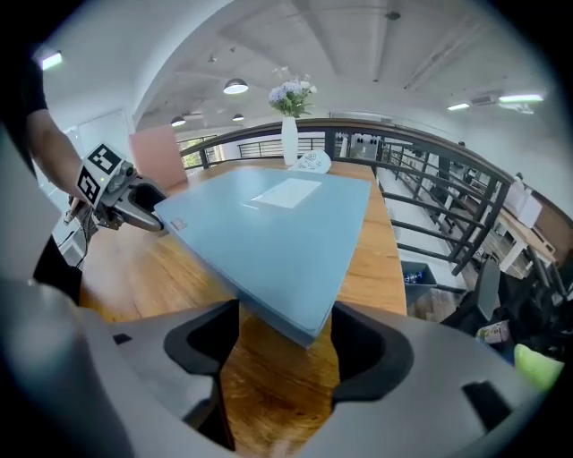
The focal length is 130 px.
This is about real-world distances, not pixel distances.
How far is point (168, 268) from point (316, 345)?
0.204 meters

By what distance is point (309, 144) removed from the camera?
575.1cm

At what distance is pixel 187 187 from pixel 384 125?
1.003 meters

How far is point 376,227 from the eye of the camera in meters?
0.198

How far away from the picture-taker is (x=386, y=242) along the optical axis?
17.0cm

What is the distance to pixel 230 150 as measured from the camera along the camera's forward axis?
6714 mm

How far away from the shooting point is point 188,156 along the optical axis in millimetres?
5077

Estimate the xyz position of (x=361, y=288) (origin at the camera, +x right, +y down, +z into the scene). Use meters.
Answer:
(0.077, 0.054, 0.123)

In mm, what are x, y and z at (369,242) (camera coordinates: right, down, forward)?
(117, 10, 172)

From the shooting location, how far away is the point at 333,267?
0.301ft

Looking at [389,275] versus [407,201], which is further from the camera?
[407,201]

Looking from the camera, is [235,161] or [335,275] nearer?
[335,275]

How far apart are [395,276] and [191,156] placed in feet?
25.917

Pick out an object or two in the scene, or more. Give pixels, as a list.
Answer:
- black metal railing (435, 184)

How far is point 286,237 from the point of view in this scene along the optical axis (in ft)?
0.364

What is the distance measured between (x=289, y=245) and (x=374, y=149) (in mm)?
8367

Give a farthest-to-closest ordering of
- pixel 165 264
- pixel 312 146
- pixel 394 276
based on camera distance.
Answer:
pixel 312 146 → pixel 165 264 → pixel 394 276

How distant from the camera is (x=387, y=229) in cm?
19.3
